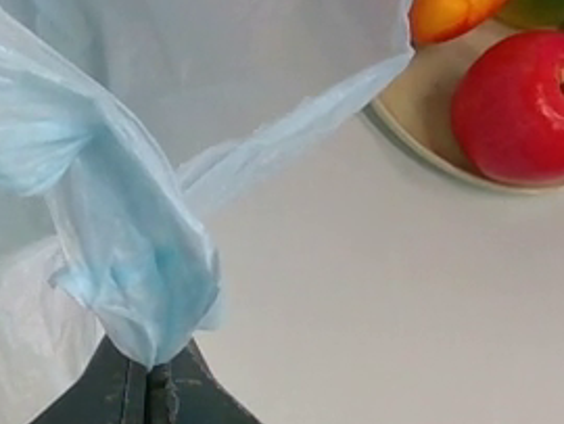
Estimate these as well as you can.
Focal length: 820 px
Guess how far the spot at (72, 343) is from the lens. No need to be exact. 345 millimeters
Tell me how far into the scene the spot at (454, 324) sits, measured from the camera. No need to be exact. 441 millimeters
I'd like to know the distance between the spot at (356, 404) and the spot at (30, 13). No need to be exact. 249 millimeters
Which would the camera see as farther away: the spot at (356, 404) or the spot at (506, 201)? the spot at (506, 201)
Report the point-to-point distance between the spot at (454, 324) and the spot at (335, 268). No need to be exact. 71 millimeters
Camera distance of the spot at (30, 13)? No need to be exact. 396 millimeters
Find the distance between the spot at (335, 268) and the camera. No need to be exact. 424 millimeters
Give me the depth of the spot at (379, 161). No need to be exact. 452 millimeters
